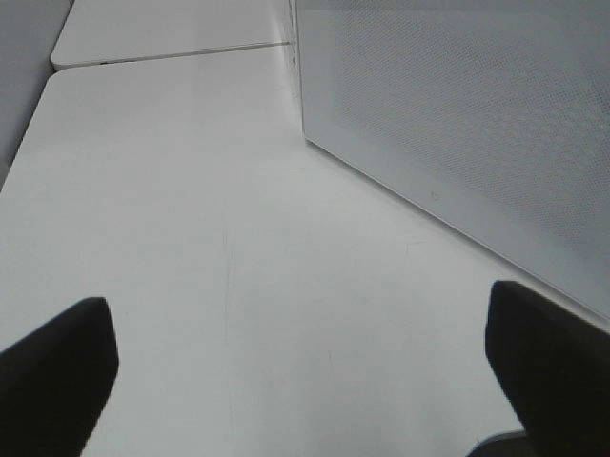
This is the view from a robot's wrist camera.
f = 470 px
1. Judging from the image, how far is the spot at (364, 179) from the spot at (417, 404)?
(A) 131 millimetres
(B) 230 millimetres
(B)
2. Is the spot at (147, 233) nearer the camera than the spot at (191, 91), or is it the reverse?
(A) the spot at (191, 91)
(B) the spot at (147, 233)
(B)
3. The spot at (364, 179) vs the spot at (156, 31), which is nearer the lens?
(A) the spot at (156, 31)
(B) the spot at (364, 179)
(B)
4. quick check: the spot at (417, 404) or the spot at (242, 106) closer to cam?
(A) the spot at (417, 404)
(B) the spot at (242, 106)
(A)
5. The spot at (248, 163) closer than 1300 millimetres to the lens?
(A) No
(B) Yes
(B)
